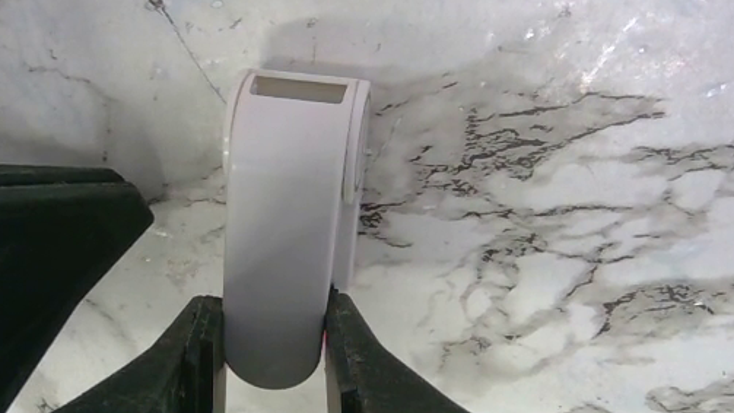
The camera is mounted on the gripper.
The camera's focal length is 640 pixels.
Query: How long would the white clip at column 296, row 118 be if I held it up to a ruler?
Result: 6.7 centimetres
